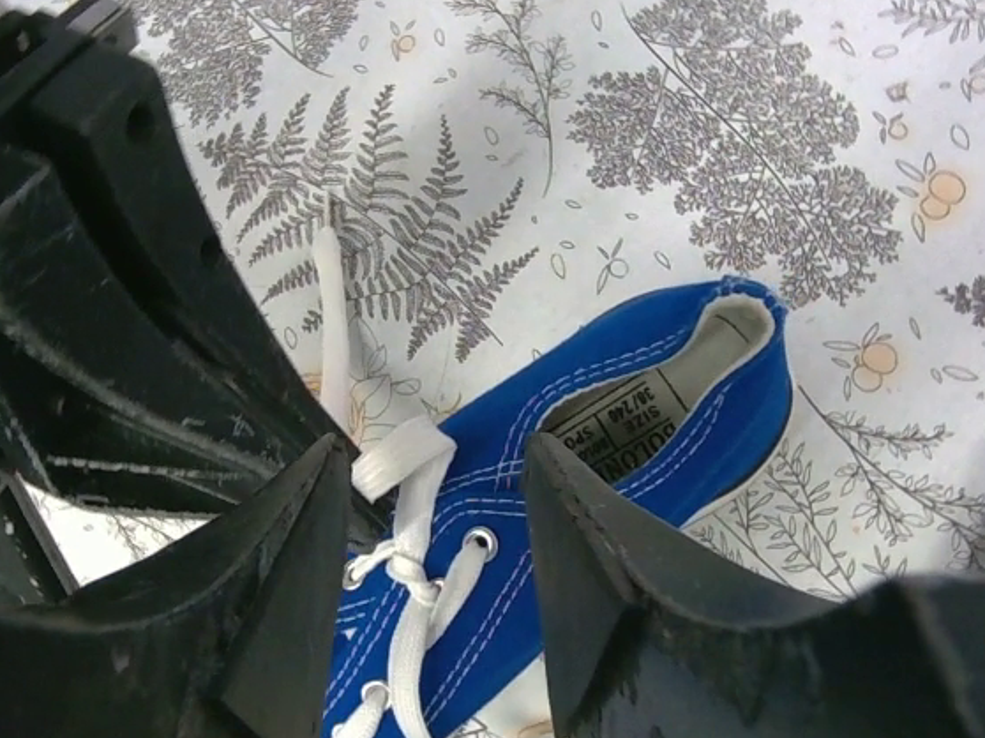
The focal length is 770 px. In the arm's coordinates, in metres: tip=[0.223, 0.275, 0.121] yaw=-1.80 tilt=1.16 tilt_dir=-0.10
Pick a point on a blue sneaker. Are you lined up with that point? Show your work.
Blue sneaker: pixel (668, 343)
Where the gripper would land if it went straight down: (503, 480)
Offset right in the picture ≈ 0.045 m
Offset up in the picture ≈ 0.032 m
Picture right, in the arm's axes = (cos(yaw), sin(yaw)) = (cos(-1.80), sin(-1.80)) = (-0.227, -0.974)
Picture up, in the arm's axes = (-sin(yaw), cos(yaw)) = (0.974, -0.227)
Move = offset right × picture right + offset up × picture up = 0.045 × (-0.227, -0.974) + 0.032 × (0.974, -0.227) = (0.021, -0.051) m
Goal = tip + move = (0.223, 0.275) + (0.021, -0.051) = (0.244, 0.224) m
Length of the move = √(0.021² + (-0.051)²) = 0.055 m
Lined up (within 0.02 m)? 0.055 ≥ 0.02, so no
